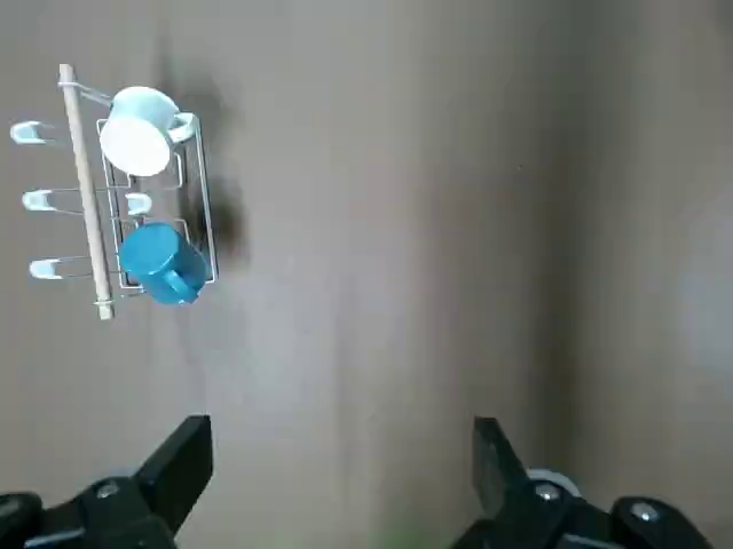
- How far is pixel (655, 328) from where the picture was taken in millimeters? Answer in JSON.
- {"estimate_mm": 647}
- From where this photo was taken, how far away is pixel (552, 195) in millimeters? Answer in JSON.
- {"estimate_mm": 616}
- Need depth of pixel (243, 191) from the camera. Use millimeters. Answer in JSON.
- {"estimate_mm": 608}
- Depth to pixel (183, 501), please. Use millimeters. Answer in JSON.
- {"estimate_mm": 123}
